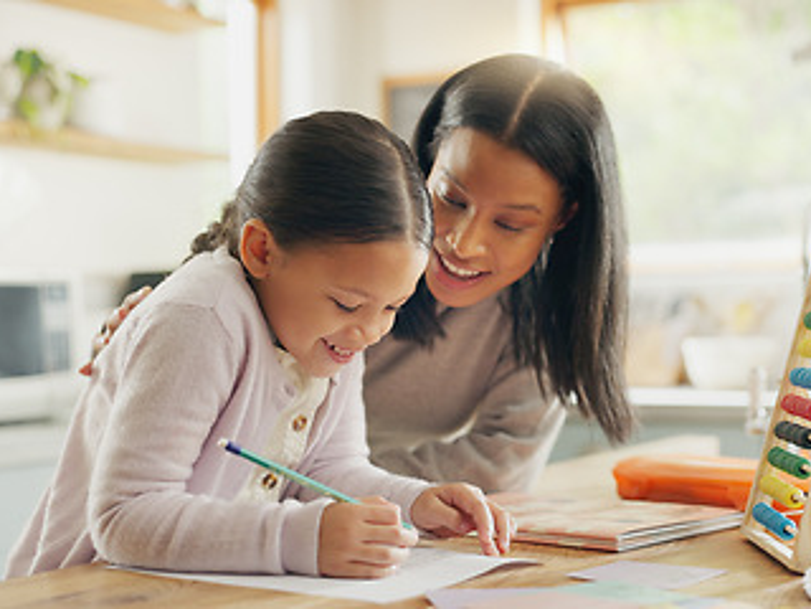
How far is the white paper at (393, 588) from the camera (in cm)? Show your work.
Opposite edges: (112, 567), (538, 562)
Physical span ≈ 38.4 cm
Span in pixels = √((538 - 112)² + (567 - 562)²) = 426 px
Focal length ≈ 1290 px
Distance = focal length × physical span / span in pixels = 1290 × 38.4 / 426 = 116.3 cm
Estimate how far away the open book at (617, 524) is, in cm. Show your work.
Opposite edges: (497, 505), (743, 517)
Physical span ≈ 28.1 cm
Span in pixels = √((743 - 497)² + (517 - 505)²) = 246 px
Distance = focal length × physical span / span in pixels = 1290 × 28.1 / 246 = 147.4 cm
